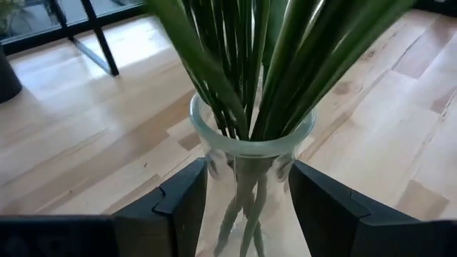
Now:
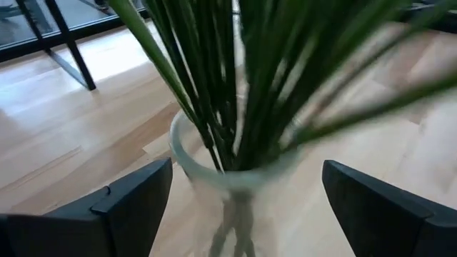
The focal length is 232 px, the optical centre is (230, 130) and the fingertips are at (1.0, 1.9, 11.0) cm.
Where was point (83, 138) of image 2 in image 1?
[110, 121]
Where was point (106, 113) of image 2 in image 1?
[130, 98]
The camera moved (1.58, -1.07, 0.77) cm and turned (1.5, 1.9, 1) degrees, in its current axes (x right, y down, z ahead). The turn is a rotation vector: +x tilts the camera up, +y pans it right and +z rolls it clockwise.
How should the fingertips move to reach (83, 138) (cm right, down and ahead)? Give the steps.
Match in image 1: (110, 121)
Lens distortion: small
With the camera's turn undone = (110, 121) rotated by (-1.5, -1.9, -1) degrees = (100, 129)
Parallax in x = 100 - 83 = 17 px
Pixels from centre = 100 - 230 = -130 px
Depth = (focal length * move right - pixels from centre * move ahead) / parallax = (232 * 1.58 - (-130) * 0.77) / 17 = (366.56 - (-100.1)) / 17 = 466.66 / 17 = 27.5 cm
Right of the camera = (x - centre x) * depth / focal length = (83 - 230) * 27.5 / 232 = -17.4 cm
Down from the camera = (y - centre y) * depth / focal length = (138 - 130) * 27.5 / 232 = 0.9 cm
From the fingertips = (right, down, depth) - fingertips = (-17.4, 0.9, 27.5) - (1.0, 1.9, 11.0) = (-18.4, -1.0, 16.5) cm
If I closed now, would that point be between the fingertips? no
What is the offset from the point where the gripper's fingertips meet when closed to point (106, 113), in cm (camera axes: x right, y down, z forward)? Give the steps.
Match in image 1: (130, 98)
Lens distortion: small
With the camera's turn undone = (130, 98) rotated by (-1.5, -1.9, -1) degrees = (121, 106)
Parallax in x = 121 - 106 = 15 px
Pixels from centre = 121 - 230 = -109 px
Depth = (focal length * move right - pixels from centre * move ahead) / parallax = (232 * 1.58 - (-109) * 0.77) / 15 = (366.56 - (-83.93)) / 15 = 450.49 / 15 = 30.0 cm
Right of the camera = (x - centre x) * depth / focal length = (106 - 230) * 30.0 / 232 = -16.0 cm
Down from the camera = (y - centre y) * depth / focal length = (113 - 130) * 30.0 / 232 = -2.2 cm
From the fingertips = (right, down, depth) - fingertips = (-16.0, -2.2, 30.0) - (1.0, 1.9, 11.0) = (-17.0, -4.1, 19.0) cm
If I closed now, would that point be between the fingertips? no
